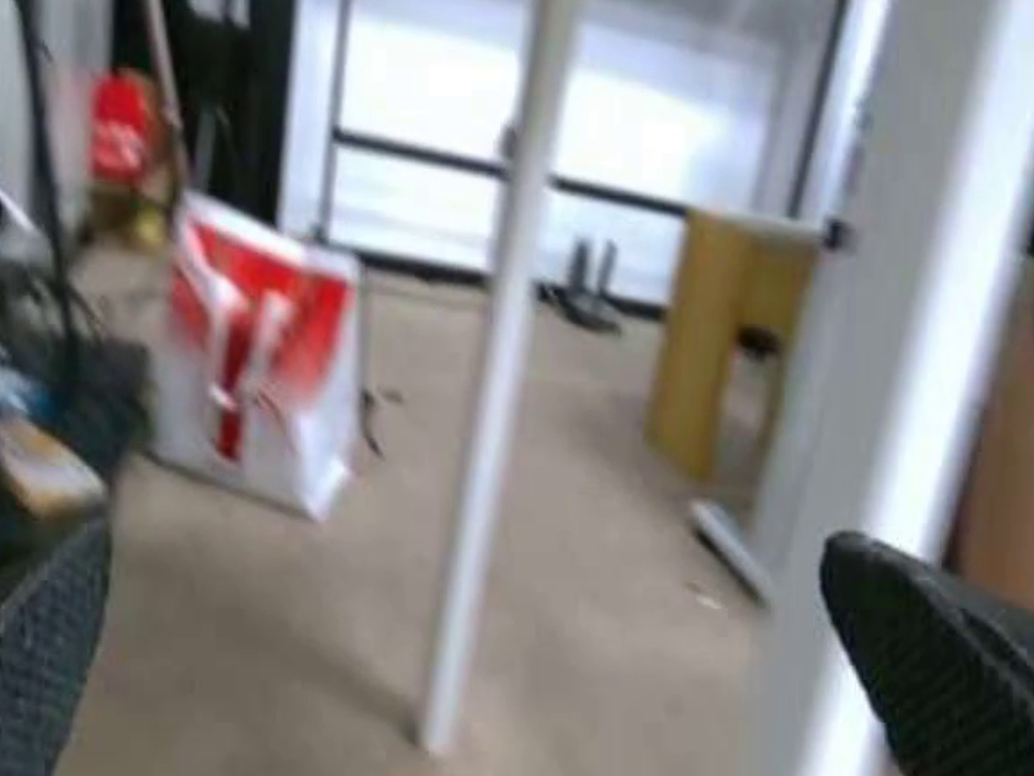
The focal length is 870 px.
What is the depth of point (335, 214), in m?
2.922
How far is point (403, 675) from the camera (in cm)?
104.7
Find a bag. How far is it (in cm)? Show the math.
Location: (258, 369)
Edge pixels: (159, 340), (358, 373)
Span in the image = sqrt((358 - 159)^2 + (373 - 340)^2) = 202 px
Physical span ≈ 31.0 cm
Depth = focal length * physical span / span in the image = 870 * 31.0 / 202 = 133.5 cm
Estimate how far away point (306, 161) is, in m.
2.843
